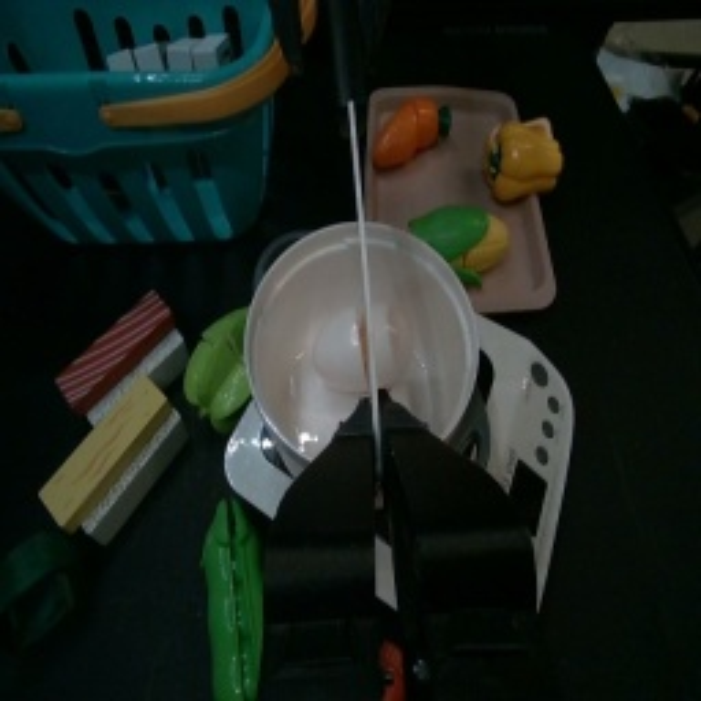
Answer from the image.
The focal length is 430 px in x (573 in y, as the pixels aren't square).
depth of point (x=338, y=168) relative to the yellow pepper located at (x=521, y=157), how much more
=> 5.6 cm
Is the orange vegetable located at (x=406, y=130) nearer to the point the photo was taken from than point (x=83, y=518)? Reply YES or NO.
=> NO
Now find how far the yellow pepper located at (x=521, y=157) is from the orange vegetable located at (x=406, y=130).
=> 9.8 cm
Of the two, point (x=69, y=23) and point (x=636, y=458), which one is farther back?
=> Point (x=69, y=23)
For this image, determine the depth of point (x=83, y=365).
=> 27.7 cm
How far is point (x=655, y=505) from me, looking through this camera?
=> 27.4 cm
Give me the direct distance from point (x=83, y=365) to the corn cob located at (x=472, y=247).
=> 27.4 cm
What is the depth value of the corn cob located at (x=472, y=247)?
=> 31.6 cm
